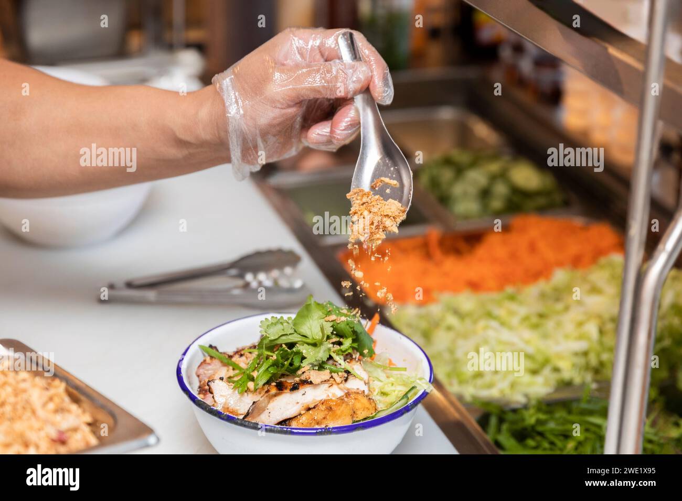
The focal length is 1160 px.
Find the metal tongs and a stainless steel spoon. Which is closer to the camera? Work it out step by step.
Metal tongs: at (222, 283), depth ≈ 93.8 cm
Stainless steel spoon: at (376, 143), depth ≈ 78.4 cm
Comparison: 78.4 < 93.8
Closer to the camera: stainless steel spoon
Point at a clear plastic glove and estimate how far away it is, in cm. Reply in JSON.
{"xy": [297, 96], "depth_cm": 83.9}
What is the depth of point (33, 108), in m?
0.901
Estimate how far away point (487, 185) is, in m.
1.357
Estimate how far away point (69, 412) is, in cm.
72.1
